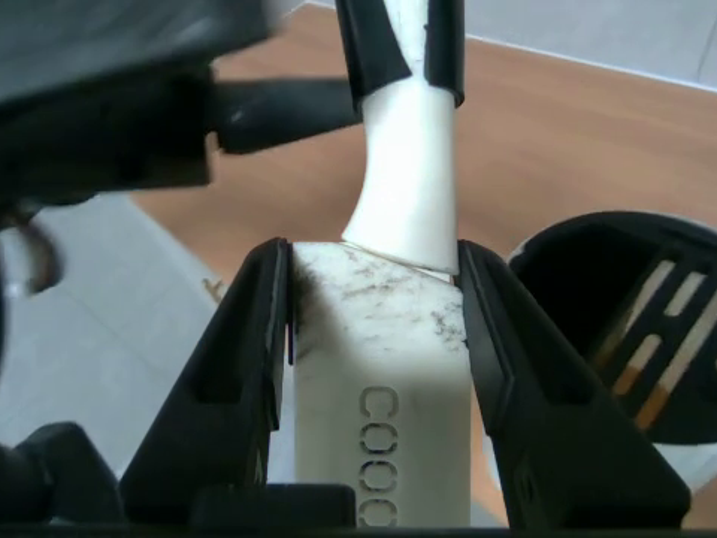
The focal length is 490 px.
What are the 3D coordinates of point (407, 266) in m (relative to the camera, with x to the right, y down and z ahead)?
(0.013, -0.001, 0.131)

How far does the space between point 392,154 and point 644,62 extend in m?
0.705

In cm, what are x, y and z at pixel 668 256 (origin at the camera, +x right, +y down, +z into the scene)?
(17.8, -0.7, 28.6)

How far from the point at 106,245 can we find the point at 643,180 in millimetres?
952

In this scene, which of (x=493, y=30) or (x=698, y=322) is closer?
(x=698, y=322)

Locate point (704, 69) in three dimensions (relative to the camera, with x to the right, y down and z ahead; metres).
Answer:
(0.437, -0.253, 0.630)

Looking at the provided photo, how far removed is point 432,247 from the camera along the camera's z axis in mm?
133

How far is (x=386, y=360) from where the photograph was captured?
0.122 m

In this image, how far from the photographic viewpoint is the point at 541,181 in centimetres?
62.3

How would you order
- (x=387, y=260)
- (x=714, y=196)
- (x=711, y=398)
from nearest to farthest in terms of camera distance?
(x=387, y=260) < (x=711, y=398) < (x=714, y=196)

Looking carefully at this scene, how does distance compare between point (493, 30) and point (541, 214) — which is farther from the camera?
point (493, 30)

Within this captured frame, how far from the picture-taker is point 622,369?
0.254 meters

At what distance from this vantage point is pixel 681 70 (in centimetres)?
65.0

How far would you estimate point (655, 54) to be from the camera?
657 millimetres

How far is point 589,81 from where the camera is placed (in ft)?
2.397

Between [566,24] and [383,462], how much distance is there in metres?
0.773

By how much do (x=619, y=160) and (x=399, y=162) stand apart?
58.4cm

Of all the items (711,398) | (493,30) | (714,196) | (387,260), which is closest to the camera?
(387,260)

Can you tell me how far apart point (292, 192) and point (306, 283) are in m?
0.610

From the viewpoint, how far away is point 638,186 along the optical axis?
58.5cm

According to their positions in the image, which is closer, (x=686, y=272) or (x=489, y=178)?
(x=686, y=272)

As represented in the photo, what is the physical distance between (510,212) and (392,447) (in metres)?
0.522

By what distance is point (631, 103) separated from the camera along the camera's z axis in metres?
0.680
